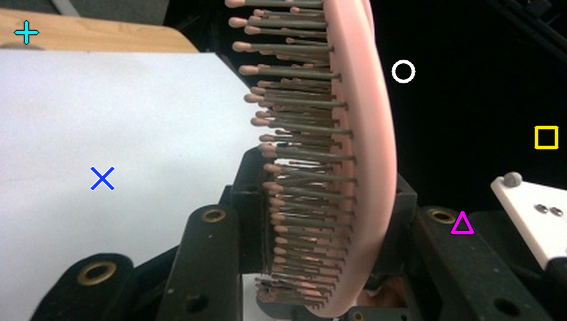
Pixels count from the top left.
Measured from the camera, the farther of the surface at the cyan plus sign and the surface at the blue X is the surface at the cyan plus sign.
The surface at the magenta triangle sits 7.1 centimetres from the camera.
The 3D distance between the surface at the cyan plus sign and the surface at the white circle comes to 92.9 centimetres.
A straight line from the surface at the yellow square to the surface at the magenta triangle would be 97.9 centimetres long.
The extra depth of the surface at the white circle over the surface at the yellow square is 16.0 centimetres.
